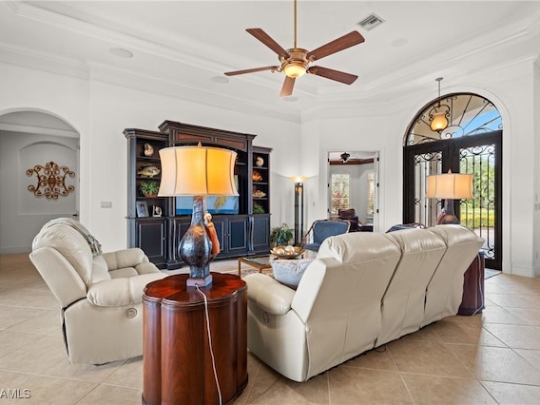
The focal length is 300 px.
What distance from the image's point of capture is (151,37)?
4.12m

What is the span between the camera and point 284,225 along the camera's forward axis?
22.3 ft

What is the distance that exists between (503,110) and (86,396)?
20.2ft

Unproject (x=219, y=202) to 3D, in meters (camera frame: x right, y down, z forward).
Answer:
(-0.97, 0.01, 5.63)

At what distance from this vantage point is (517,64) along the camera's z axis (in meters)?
4.47

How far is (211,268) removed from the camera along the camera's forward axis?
16.0 feet

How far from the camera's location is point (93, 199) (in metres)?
4.67

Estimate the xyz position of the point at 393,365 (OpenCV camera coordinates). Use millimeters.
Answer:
(867, 1148, 2081)

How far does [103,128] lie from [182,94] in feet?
5.06

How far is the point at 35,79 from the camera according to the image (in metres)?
4.37

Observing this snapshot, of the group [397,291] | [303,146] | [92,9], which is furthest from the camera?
[303,146]

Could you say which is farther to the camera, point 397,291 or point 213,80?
point 213,80

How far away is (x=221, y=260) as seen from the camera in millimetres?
5509

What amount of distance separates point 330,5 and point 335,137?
3.23 metres

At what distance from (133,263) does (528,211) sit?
5.49 metres

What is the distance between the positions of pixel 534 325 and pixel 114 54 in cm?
597

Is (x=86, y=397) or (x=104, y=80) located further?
(x=104, y=80)

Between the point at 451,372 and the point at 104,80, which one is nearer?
the point at 451,372

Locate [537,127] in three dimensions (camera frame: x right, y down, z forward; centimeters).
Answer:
(401, -112, 443)

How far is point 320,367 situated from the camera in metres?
1.81

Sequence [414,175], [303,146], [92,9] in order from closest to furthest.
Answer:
[92,9] → [414,175] → [303,146]

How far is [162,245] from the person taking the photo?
4.84m

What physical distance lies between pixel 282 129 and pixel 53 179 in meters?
5.41
